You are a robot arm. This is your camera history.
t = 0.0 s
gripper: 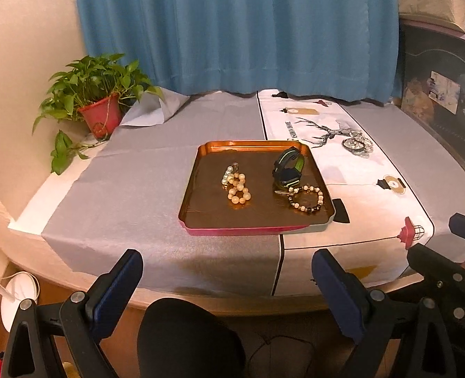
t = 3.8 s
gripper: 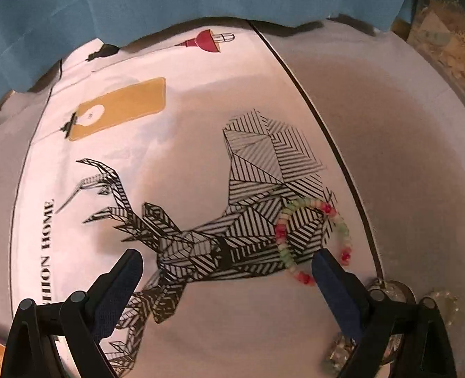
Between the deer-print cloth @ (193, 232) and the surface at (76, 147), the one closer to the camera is the deer-print cloth @ (193, 232).
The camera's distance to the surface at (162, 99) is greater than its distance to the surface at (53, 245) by 0.055 m.
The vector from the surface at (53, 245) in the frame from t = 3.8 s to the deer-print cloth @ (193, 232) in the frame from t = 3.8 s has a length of 0.124 m.
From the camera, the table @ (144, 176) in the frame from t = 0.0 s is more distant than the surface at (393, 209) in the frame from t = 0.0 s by 0.131 m.
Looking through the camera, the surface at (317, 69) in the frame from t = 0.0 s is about 0.657 m away.
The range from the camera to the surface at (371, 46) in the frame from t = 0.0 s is 0.560 m.
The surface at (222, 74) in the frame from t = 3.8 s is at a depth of 0.192 m.
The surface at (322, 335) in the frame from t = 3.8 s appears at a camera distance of 0.099 m.
